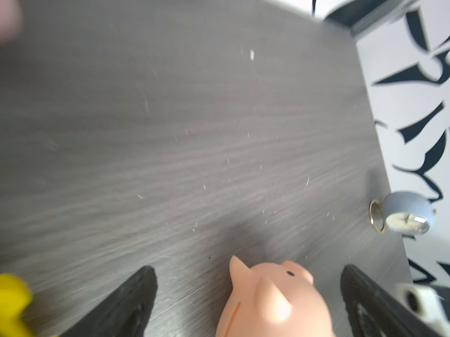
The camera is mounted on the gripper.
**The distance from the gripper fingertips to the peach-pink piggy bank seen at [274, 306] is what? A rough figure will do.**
83 millimetres

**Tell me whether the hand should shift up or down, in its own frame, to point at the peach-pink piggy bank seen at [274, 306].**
down

